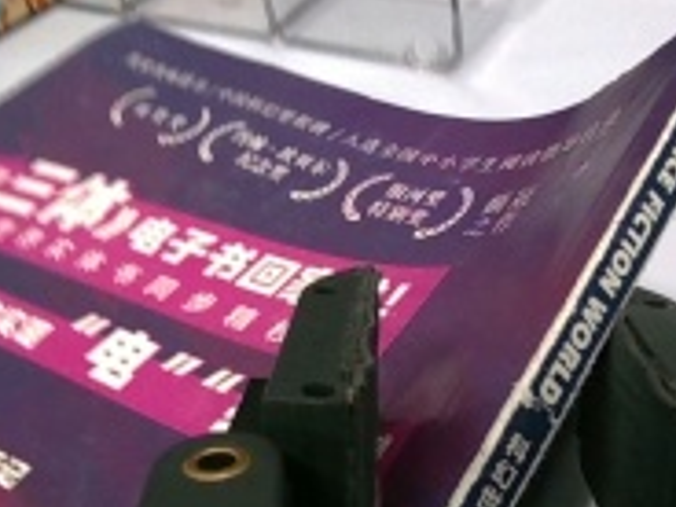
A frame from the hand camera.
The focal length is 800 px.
Pixel (549, 361) is at a depth of 0.076 meters.
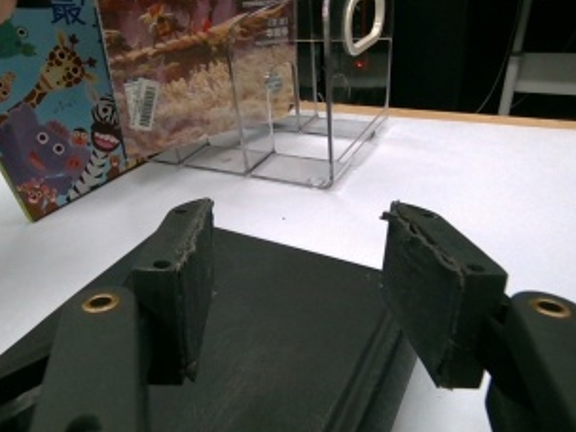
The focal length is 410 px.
Pixel (368, 25) is at a depth of 0.345 meters.
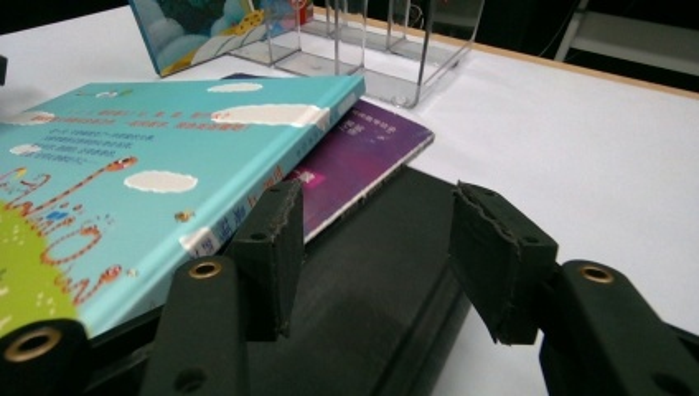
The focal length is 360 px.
Pixel (122, 142) is at a depth of 0.185 meters.
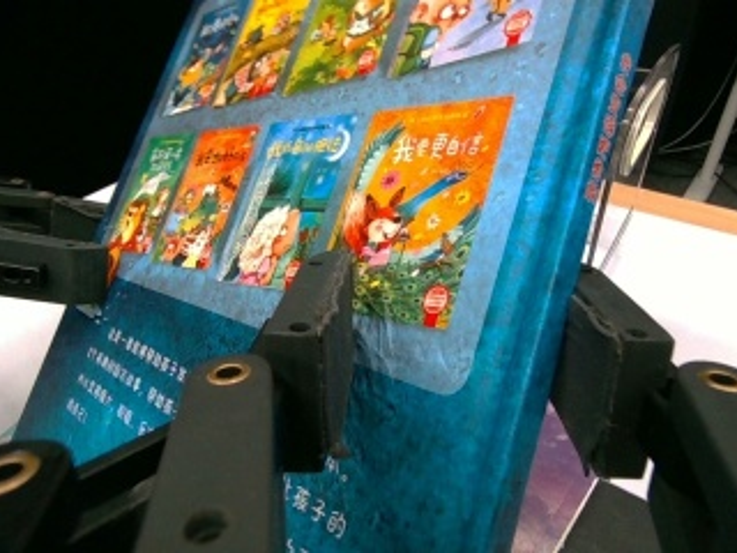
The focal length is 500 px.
Pixel (390, 296) is at a depth of 0.098 meters.
